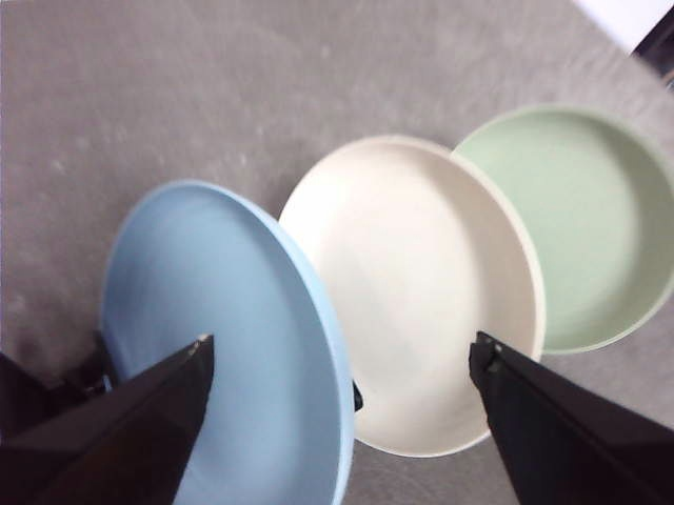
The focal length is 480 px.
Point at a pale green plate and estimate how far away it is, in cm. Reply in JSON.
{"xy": [588, 188], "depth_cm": 39.3}
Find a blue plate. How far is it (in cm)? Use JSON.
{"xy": [202, 263], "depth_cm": 27.2}
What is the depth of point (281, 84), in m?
0.535
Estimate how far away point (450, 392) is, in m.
0.294
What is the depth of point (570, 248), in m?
0.398
